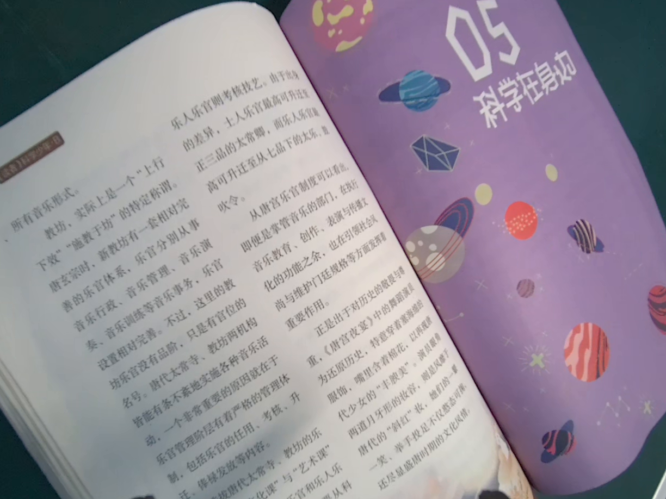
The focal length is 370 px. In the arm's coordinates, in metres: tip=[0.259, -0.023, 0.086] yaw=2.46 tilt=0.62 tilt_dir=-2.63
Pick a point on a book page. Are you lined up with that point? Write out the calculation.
Book page: pixel (429, 32)
Where the gripper would land if lowered straight down: (288, 424)
Offset right in the picture ≈ 0.057 m
Offset up in the picture ≈ 0.153 m
Picture right, in the arm's axes = (cos(yaw), sin(yaw)) = (cos(2.46), sin(2.46)) = (-0.777, 0.630)
Picture up, in the arm's axes = (-sin(yaw), cos(yaw)) = (-0.630, -0.777)
Move = offset right * picture right + offset up * picture up = 0.057 * (-0.777, 0.630) + 0.153 * (-0.630, -0.777) = (-0.141, -0.083) m
Target = tip + move = (0.259, -0.023) + (-0.141, -0.083) = (0.118, -0.106) m
Length of the move = sqrt((-0.141)^2 + (-0.083)^2) = 0.164 m
Lined up (within 0.02 m)? 0.164 >= 0.02, so no
